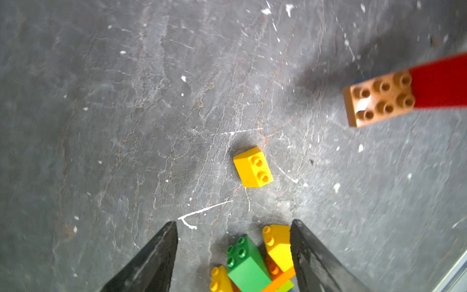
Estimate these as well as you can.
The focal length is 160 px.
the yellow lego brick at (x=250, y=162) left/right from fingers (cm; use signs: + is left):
-1.8
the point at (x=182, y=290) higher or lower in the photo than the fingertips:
lower
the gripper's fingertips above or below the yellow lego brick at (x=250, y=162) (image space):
below
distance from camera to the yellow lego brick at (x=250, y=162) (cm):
16.4
